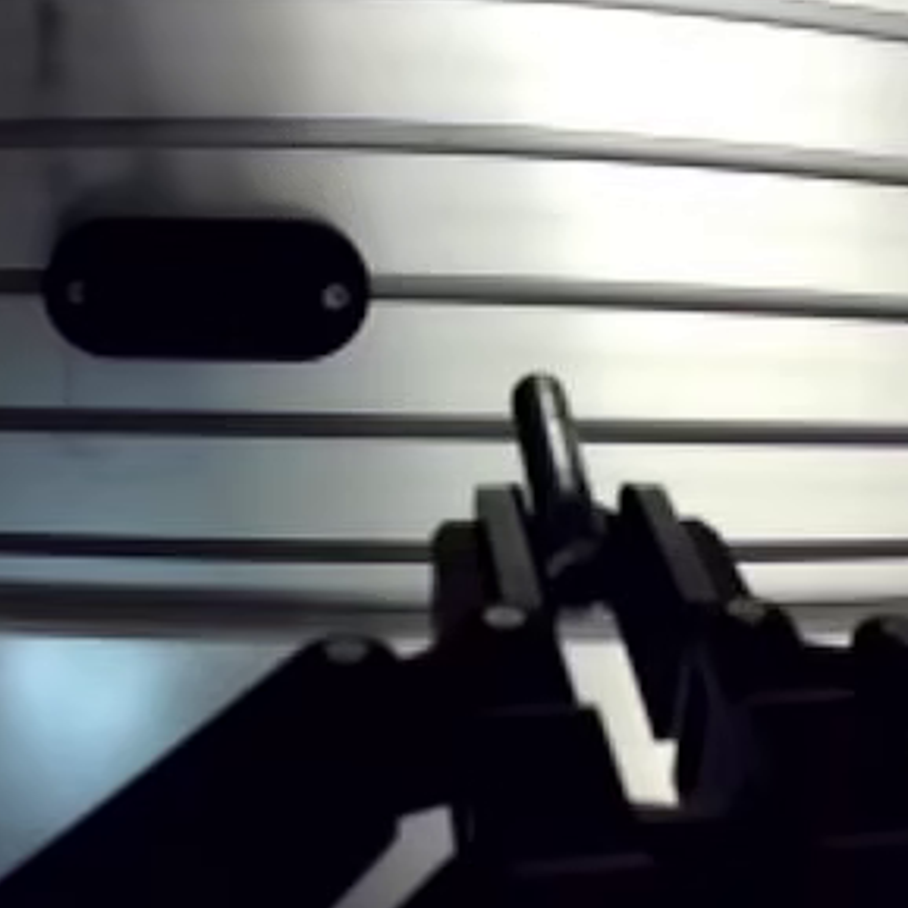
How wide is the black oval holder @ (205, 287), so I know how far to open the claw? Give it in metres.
0.045 m

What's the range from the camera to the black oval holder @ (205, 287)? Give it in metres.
0.370 m

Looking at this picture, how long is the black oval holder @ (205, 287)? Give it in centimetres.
10.5 cm

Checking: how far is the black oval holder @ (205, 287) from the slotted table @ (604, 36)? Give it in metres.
0.147 m

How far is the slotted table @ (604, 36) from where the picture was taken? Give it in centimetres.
35.7 cm

